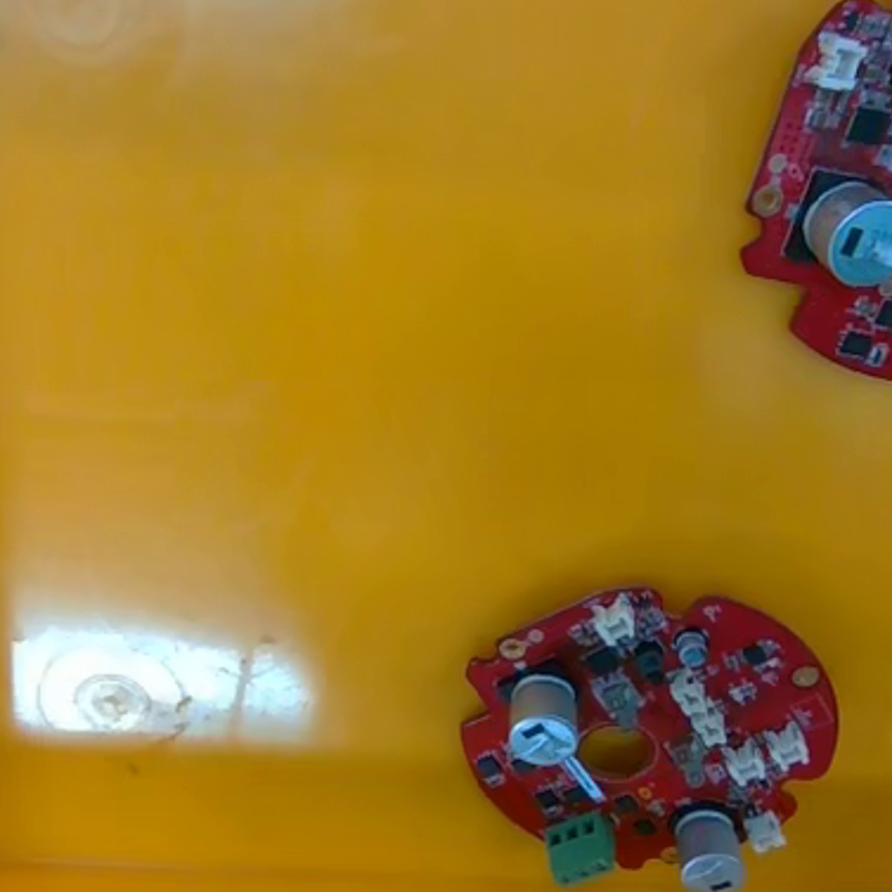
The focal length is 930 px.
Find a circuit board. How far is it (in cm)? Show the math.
Location: (734, 708)
Edges: (467, 755), (831, 692)
Span in pixels = √((831 − 467)² + (755 − 692)²) = 369 px
Physical span ≈ 9.0 cm
Depth = focal length × physical span / span in pixels = 930 × 9.0 / 369 = 22.7 cm
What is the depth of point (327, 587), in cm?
22.2
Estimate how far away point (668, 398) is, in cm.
20.4
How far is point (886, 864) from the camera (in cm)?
26.6
